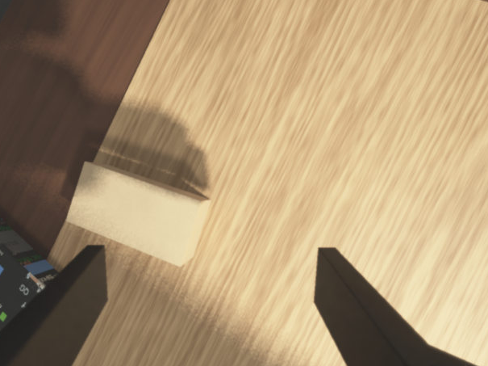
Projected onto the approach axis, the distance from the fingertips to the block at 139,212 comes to 7.1 cm.
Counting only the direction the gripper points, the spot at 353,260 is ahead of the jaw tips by 6.4 cm.
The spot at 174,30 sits 16.9 cm from the gripper's fingertips.
